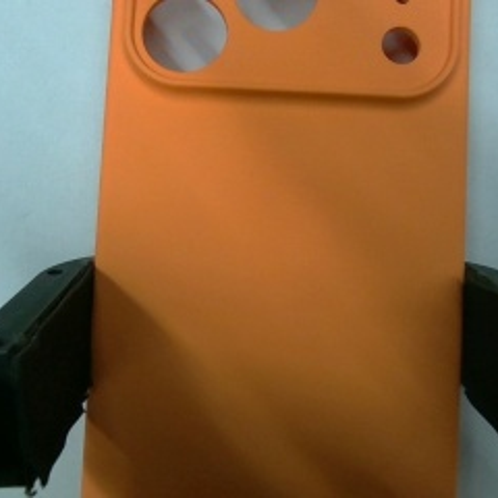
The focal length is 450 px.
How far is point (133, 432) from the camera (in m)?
0.080
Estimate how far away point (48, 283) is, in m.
0.076
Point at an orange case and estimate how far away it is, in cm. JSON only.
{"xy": [285, 187], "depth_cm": 8.2}
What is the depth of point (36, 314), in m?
0.064
